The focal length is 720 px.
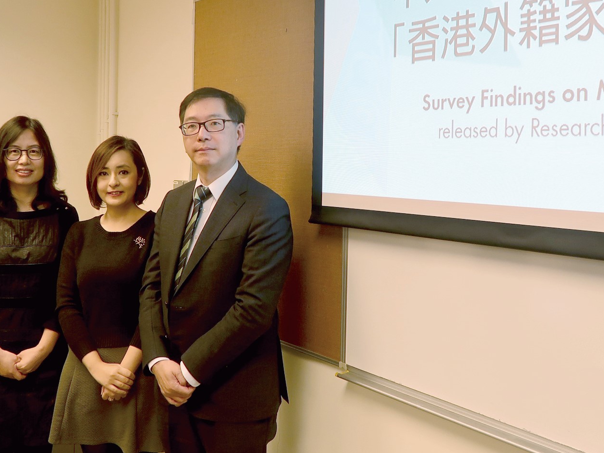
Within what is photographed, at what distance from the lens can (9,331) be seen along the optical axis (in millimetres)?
2304

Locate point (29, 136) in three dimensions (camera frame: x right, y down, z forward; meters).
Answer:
(-0.87, -0.29, 2.30)

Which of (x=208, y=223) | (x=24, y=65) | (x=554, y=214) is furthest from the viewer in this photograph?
(x=24, y=65)

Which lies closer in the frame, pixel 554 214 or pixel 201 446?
pixel 554 214

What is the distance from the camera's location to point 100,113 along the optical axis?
3899 mm

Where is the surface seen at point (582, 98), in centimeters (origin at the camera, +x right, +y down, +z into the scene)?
(56, -26, 142)

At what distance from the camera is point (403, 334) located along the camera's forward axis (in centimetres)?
193

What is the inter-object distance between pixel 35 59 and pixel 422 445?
2943 mm

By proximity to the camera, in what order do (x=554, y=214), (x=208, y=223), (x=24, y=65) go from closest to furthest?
1. (x=554, y=214)
2. (x=208, y=223)
3. (x=24, y=65)

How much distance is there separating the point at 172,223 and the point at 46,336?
1.94 ft

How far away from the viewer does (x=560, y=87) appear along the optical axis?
4.78 ft

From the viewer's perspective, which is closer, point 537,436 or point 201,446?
point 537,436

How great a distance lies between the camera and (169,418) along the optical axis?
2.12 meters

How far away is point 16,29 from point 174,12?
3.60ft

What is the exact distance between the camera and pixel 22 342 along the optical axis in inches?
91.1

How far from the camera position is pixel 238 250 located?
1.97 metres

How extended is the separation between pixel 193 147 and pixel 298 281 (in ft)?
1.84

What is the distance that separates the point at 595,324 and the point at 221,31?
186 cm

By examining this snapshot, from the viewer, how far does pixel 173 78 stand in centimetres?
317

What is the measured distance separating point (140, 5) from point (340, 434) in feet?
7.61

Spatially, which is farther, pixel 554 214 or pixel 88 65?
pixel 88 65

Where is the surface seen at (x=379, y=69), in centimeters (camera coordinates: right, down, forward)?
(21, -42, 191)

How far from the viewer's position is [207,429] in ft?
6.69
